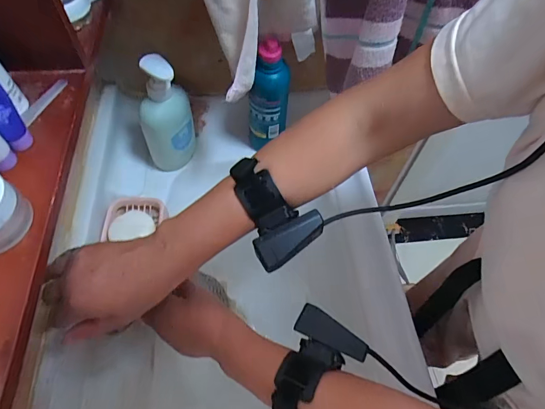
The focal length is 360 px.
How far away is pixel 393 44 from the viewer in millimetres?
422

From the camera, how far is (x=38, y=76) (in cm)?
35.5

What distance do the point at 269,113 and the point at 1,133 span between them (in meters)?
0.38

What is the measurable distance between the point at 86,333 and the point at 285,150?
9.68 inches

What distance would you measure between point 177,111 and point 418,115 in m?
0.38

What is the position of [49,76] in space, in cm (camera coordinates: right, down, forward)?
(-21.5, -12.5, 35.3)

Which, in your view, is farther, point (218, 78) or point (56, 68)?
point (218, 78)

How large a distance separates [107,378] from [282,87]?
1.568ft

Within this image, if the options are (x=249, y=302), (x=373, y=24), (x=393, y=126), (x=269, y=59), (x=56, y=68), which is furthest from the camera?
(x=249, y=302)

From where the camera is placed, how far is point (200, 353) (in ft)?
1.28

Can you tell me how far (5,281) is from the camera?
284 millimetres

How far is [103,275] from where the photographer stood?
31.7 centimetres

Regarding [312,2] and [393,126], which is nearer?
[393,126]

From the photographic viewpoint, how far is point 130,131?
2.220 ft

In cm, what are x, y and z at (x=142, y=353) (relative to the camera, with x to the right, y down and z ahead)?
(-17.7, 20.3, 51.3)

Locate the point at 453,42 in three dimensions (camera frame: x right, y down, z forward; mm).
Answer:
(134, -121, 262)

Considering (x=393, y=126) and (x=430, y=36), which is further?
(x=430, y=36)

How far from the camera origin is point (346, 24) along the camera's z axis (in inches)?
18.89

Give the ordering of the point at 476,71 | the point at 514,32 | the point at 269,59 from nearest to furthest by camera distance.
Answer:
the point at 514,32
the point at 476,71
the point at 269,59

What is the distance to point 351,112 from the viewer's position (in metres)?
0.32

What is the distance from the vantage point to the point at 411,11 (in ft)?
1.44

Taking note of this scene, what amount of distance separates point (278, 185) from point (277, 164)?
0.02 metres

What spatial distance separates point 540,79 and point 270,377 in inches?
12.70
